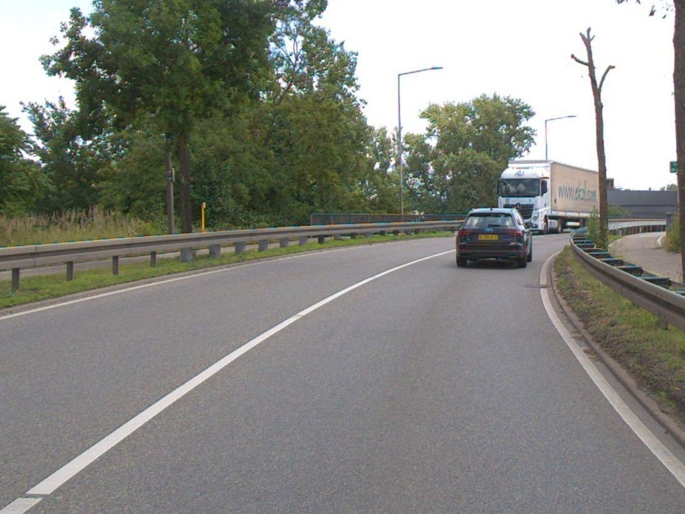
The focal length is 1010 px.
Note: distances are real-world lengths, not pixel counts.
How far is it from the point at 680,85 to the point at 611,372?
4.49m

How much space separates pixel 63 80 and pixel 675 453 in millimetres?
20879

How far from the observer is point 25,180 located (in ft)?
110

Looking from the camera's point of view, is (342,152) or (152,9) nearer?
(152,9)

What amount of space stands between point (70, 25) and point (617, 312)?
15.9 m

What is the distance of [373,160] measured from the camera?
54.6m

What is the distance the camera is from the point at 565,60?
79.3 ft

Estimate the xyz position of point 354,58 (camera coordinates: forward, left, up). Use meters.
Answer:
(48.45, -0.54, 9.17)

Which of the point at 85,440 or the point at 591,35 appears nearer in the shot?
the point at 85,440

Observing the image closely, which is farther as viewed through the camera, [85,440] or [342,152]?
[342,152]

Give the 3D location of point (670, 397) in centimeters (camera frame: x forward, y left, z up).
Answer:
(774, -256, -105)

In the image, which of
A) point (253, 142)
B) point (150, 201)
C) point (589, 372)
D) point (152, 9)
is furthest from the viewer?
point (253, 142)

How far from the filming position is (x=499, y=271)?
23968 mm

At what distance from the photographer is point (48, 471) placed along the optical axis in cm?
603

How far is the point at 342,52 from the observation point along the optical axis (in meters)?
48.5

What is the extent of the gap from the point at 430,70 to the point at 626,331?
44778mm

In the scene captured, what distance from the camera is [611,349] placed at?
10525 millimetres

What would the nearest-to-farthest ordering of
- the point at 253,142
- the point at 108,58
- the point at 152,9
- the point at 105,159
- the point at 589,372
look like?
the point at 589,372 → the point at 108,58 → the point at 152,9 → the point at 253,142 → the point at 105,159

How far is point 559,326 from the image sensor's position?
13.1 m

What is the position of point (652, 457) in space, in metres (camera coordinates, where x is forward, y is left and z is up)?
(6.35, -1.97, -1.22)

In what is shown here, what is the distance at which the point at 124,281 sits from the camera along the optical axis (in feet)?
61.1

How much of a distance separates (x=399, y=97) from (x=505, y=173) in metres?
7.42

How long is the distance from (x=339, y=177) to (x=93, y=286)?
96.8 ft
